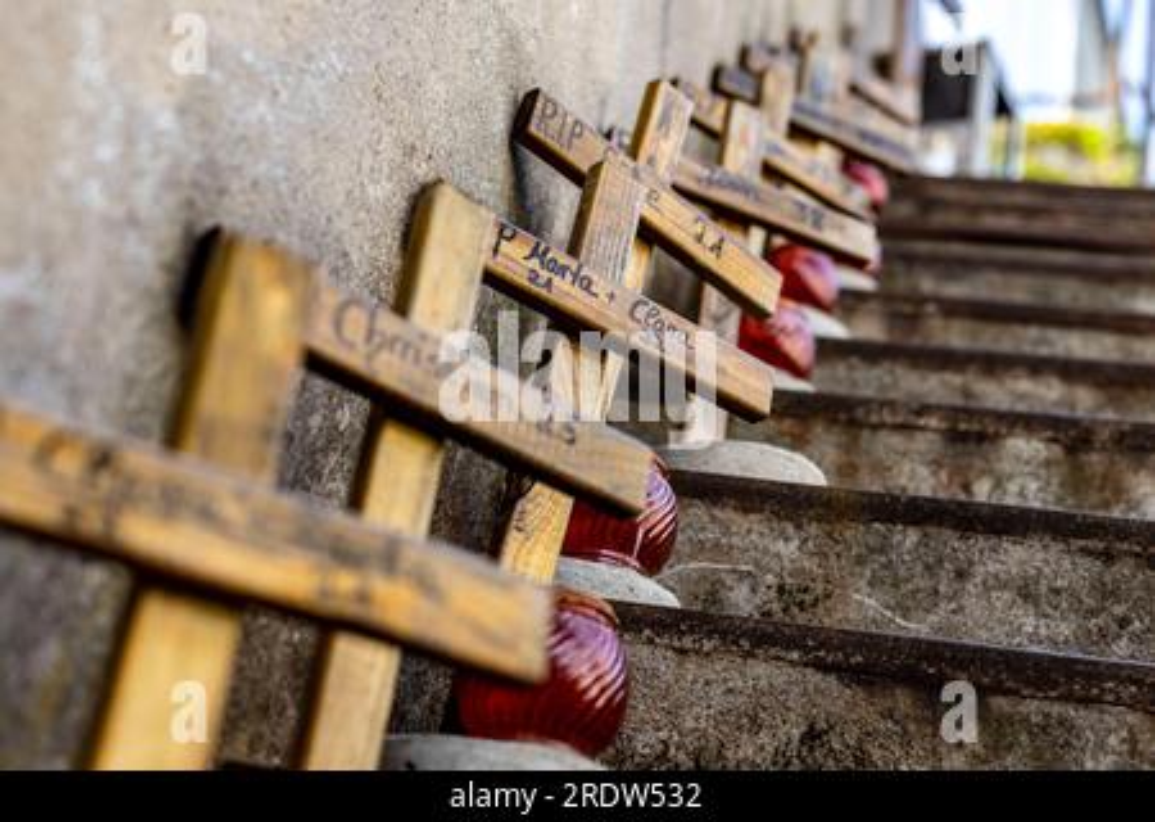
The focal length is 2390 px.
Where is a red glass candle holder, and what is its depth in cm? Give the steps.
Position in the image: (565, 689)
Edges: (470, 735), (622, 646)
Apparent span = √((622 - 470)² + (735 - 646)²) = 176 px
True span ≈ 10.1 cm
Depth = focal length · true span / apparent span = 2390 · 10.1 / 176 = 137.2 cm
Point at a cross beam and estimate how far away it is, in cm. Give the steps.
Position in the image: (655, 209)
Edges: (522, 104), (776, 301)
Apparent span = √((776 - 522)² + (301 - 104)²) = 321 px
True span ≈ 23.6 cm
Depth = focal length · true span / apparent span = 2390 · 23.6 / 321 = 175.7 cm
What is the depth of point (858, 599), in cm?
168.1
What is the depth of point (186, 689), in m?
1.155
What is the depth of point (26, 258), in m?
1.121
